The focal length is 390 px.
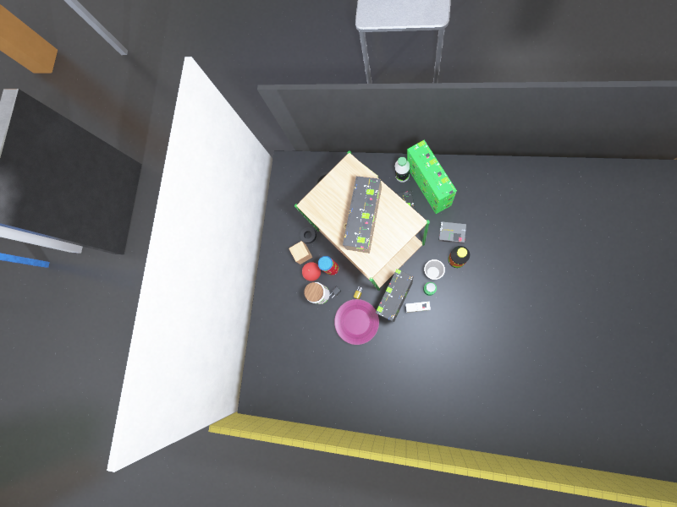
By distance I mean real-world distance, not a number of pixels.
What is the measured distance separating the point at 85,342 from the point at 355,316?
1810 millimetres

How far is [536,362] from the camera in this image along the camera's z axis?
1.316 metres

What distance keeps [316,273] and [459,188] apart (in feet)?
2.064

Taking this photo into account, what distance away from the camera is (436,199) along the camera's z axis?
1.344 metres

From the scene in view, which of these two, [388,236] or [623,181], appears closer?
[388,236]

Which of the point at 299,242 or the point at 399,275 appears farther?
the point at 299,242

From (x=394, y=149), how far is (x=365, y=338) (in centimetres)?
91.4

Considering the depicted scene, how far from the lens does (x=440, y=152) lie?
5.929 feet

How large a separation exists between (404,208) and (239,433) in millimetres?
889

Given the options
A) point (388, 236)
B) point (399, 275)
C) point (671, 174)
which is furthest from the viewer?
point (671, 174)

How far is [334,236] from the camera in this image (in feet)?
3.884

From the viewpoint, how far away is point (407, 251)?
1.447 meters

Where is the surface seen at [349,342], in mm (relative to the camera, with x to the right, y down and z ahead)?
(39, 325, 1413)

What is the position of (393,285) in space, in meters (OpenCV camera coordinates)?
(0.177, 0.101, 1.238)

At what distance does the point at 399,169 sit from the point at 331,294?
0.526 m

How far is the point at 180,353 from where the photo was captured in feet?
3.746

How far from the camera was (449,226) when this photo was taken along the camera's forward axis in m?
1.423

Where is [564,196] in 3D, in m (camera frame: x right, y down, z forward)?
(0.813, -0.206, 1.399)

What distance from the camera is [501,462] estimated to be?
1.205m

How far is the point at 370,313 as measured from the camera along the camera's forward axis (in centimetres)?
143.1

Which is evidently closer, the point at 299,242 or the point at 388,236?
the point at 388,236

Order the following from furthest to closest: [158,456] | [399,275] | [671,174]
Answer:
[158,456] > [671,174] > [399,275]

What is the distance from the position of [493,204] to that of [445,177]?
25.5 cm
